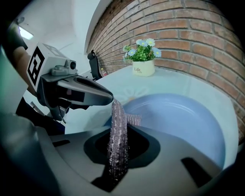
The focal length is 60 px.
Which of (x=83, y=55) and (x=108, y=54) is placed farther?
(x=83, y=55)

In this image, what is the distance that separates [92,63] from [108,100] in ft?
4.721

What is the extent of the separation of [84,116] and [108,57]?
2.973 ft

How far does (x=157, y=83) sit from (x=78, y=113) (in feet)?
1.131

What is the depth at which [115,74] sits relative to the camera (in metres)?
0.423

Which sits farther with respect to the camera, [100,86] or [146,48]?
[146,48]

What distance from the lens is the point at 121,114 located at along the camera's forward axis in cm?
9.1

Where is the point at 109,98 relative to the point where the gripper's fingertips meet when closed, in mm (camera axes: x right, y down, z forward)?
(-19, -51, 4)

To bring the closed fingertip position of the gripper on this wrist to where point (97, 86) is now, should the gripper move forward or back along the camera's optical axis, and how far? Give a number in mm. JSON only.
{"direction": "forward", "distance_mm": 20}

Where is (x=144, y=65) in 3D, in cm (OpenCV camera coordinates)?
(10.2, -14.9, 24.5)

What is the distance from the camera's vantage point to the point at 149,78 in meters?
0.257

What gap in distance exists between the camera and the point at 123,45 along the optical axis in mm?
447

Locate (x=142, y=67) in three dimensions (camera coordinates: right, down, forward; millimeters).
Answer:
(95, -144, 253)

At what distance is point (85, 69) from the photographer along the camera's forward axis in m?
1.908

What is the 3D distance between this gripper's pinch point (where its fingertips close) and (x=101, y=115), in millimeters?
86

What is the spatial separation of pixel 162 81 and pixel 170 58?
20.1 cm

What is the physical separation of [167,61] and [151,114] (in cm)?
36.1

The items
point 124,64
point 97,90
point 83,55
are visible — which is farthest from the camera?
point 83,55

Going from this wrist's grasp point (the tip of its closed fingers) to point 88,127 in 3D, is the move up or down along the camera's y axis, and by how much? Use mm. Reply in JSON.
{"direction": "down", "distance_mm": 36}

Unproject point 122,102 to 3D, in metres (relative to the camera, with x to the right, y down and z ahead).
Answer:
(-0.002, 0.017, 0.185)

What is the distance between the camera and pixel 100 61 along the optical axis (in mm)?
1168

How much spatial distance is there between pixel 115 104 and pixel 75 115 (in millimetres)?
214

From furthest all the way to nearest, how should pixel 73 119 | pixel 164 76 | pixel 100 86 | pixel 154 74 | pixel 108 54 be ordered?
pixel 108 54
pixel 154 74
pixel 164 76
pixel 73 119
pixel 100 86

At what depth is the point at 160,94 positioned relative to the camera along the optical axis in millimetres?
124

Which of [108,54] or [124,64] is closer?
[124,64]

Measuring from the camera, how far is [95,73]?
1178mm

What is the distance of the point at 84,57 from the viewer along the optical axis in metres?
1.806
